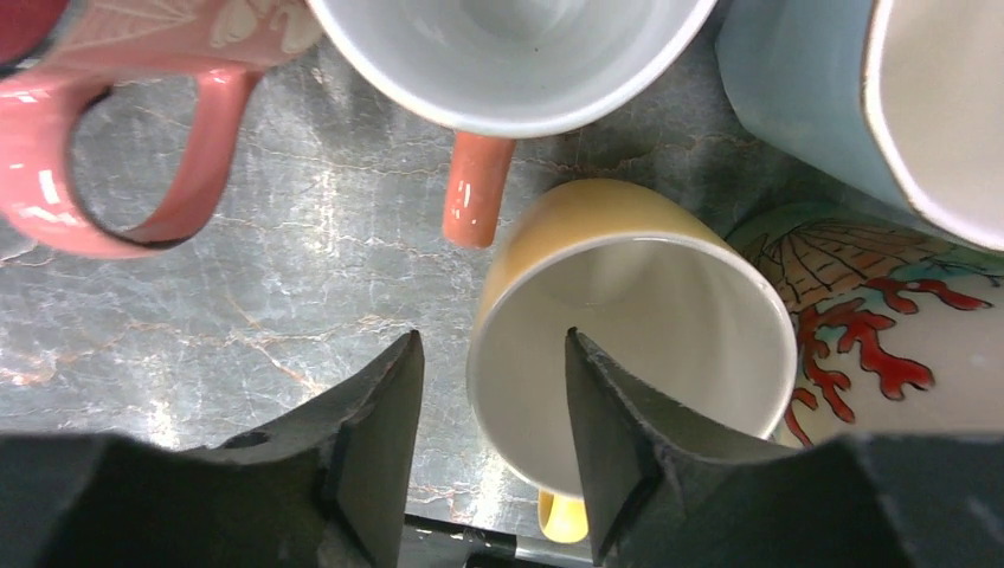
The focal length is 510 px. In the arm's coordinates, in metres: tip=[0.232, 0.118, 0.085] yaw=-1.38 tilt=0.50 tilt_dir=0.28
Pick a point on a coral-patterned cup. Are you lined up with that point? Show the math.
Coral-patterned cup: at (877, 321)
Going straight down, the gripper lands at: (494, 343)
Offset right in the image ≈ 0.095 m
Offset up in the image ≈ 0.017 m
Image right, in the arm's axes = (cos(yaw), sin(yaw)) = (cos(-1.38), sin(-1.38)) = (0.190, -0.982)
Image up, in the arm's axes = (-sin(yaw), cos(yaw)) = (0.982, 0.190)
Move = offset right × image right + offset up × image up = 0.095 × (0.190, -0.982) + 0.017 × (0.982, 0.190) = (0.035, -0.090) m
Goal = tip + move = (0.232, 0.118) + (0.035, -0.090) = (0.267, 0.028) m
Length of the move = √(0.035² + (-0.090)²) = 0.097 m
Lined up (within 0.02 m)? 0.097 ≥ 0.02, so no
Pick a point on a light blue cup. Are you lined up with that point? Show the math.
Light blue cup: at (795, 96)
Going straight down, the gripper lands at: (494, 343)
Offset right in the image ≈ 0.067 m
Offset up in the image ≈ 0.069 m
Image right, in the arm's axes = (cos(yaw), sin(yaw)) = (cos(-1.38), sin(-1.38)) = (0.190, -0.982)
Image up, in the arm's axes = (-sin(yaw), cos(yaw)) = (0.982, 0.190)
Move = offset right × image right + offset up × image up = 0.067 × (0.190, -0.982) + 0.069 × (0.982, 0.190) = (0.080, -0.053) m
Goal = tip + move = (0.232, 0.118) + (0.080, -0.053) = (0.312, 0.065) m
Length of the move = √(0.080² + (-0.053)²) = 0.096 m
Lined up (within 0.02 m)? 0.096 ≥ 0.02, so no
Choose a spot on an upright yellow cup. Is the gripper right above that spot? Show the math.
Upright yellow cup: at (663, 321)
Going straight down, the gripper lands at: (494, 343)
Offset right in the image ≈ 0.062 m
Offset up in the image ≈ -0.013 m, after correcting for the viewing angle (in raw pixels, the point is above the landing spot)
Image right, in the arm's axes = (cos(yaw), sin(yaw)) = (cos(-1.38), sin(-1.38)) = (0.190, -0.982)
Image up, in the arm's axes = (-sin(yaw), cos(yaw)) = (0.982, 0.190)
Move = offset right × image right + offset up × image up = 0.062 × (0.190, -0.982) + (-0.013) × (0.982, 0.190) = (-0.001, -0.063) m
Goal = tip + move = (0.232, 0.118) + (-0.001, -0.063) = (0.231, 0.055) m
Length of the move = √((-0.001)² + (-0.063)²) = 0.063 m
Lined up (within 0.02 m)? 0.063 ≥ 0.02, so no
